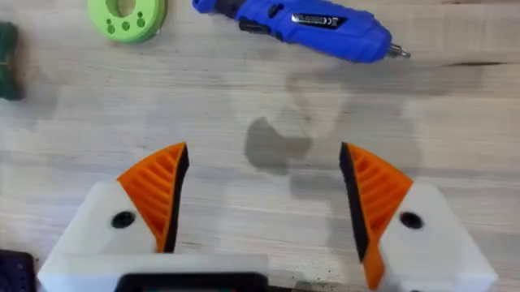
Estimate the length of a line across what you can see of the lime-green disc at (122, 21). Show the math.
Physical size ≈ 8.0 cm
Opposite edges: (93, 21), (162, 21)
Size in the image = 162 - 93 = 69 px
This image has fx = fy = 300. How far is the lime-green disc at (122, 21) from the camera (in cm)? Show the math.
Distance = focal length × physical size / size in the image = 300 × 8.0 / 69 = 34.8 cm
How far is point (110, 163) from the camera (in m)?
0.388
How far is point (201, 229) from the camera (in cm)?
38.0
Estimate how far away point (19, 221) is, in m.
0.426
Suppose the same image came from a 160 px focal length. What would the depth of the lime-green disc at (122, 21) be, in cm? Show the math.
Distance = focal length × physical size / size in the image = 160 × 8.0 / 69 = 18.6 cm
